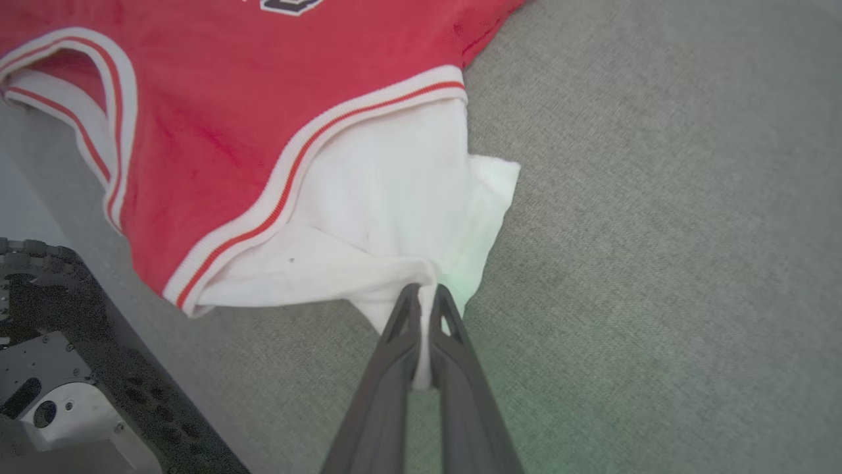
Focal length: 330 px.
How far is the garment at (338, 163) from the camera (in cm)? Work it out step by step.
True size ≈ 19.2 cm
Opposite edges: (88, 163), (505, 163)
Size in the image = 505 − 88 = 417 px
Depth = focal length × true size ÷ size in the image = 330 × 19.2 ÷ 417 = 15.2 cm
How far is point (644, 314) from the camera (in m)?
0.133
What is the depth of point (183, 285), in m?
0.113
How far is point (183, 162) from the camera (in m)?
0.134
